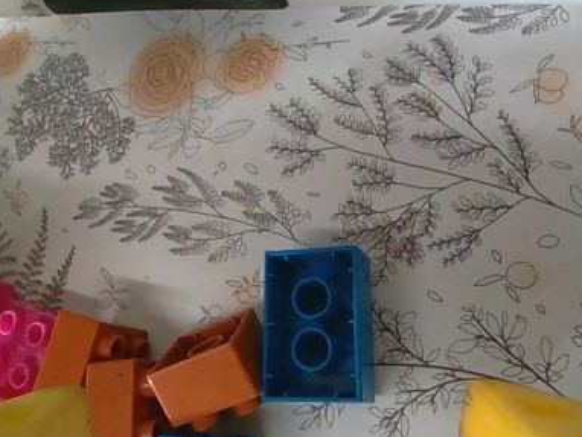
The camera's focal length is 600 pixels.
From the camera's view, which side of the blue brick at (316, 323) should you push, right or left, to slide it toward the orange-brown bricks at (204, 379)?
A. left
B. right
=> B
Counting objects from the left edge of the photo, would the orange-brown bricks at (204, 379) be counted before the blue brick at (316, 323)?
A. yes
B. no
=> A
